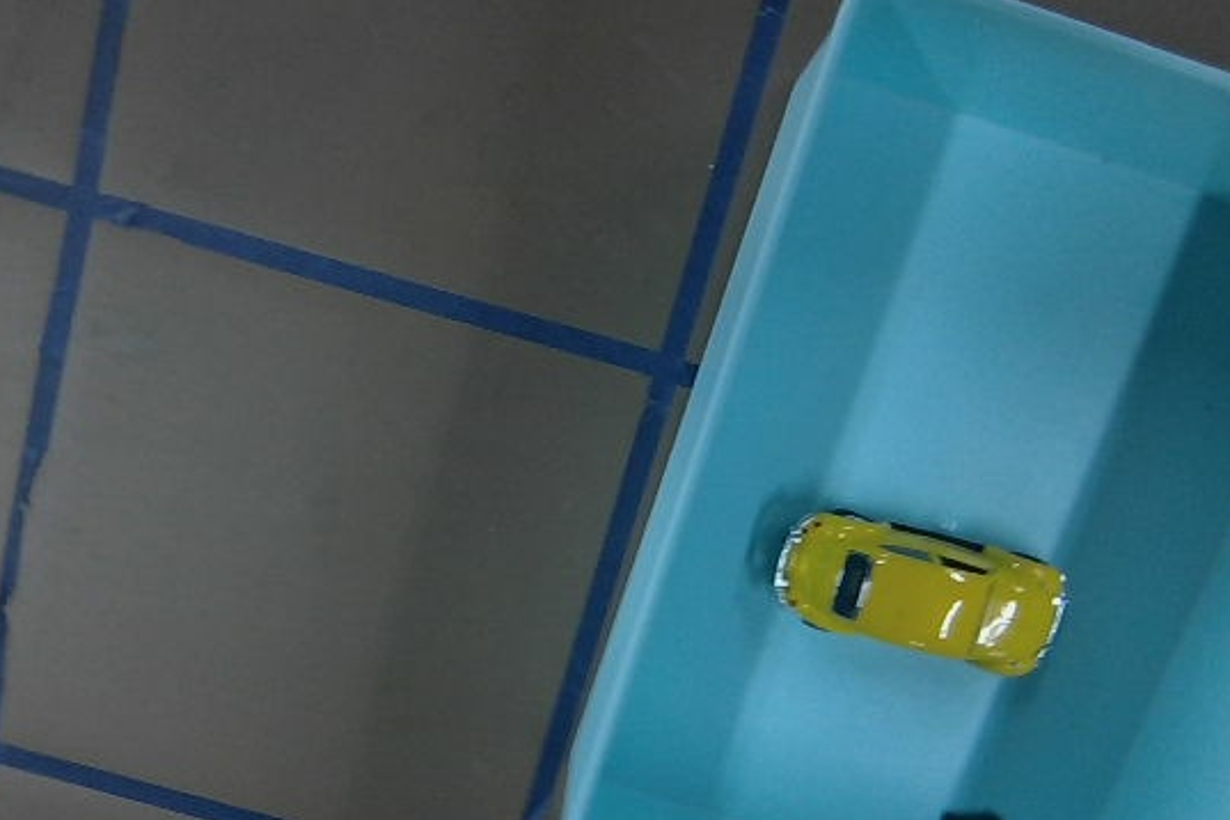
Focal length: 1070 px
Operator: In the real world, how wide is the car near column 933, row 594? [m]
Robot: 0.048 m
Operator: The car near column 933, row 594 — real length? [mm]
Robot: 108 mm
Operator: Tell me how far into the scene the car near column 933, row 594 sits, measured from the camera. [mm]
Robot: 400 mm
